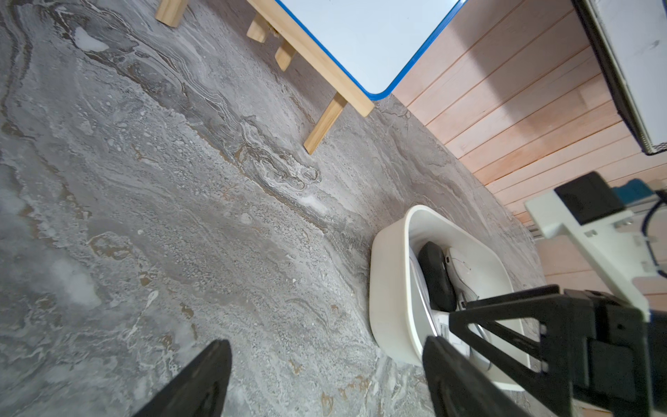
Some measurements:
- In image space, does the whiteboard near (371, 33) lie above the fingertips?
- yes
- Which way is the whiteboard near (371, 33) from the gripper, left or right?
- right
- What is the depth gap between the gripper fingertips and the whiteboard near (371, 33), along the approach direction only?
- about 193 millimeters
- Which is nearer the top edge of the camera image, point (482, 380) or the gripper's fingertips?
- the gripper's fingertips
